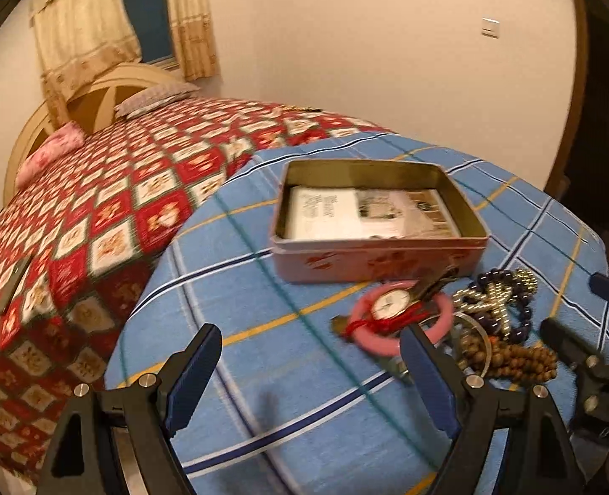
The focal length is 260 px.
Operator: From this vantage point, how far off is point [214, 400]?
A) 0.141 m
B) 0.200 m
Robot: A
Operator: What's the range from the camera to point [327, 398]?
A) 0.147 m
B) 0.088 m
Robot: A
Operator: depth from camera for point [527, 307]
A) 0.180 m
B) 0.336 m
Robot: A
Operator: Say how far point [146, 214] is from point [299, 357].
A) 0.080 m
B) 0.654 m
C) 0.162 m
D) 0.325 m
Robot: D
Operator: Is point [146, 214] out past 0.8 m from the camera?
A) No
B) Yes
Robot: A
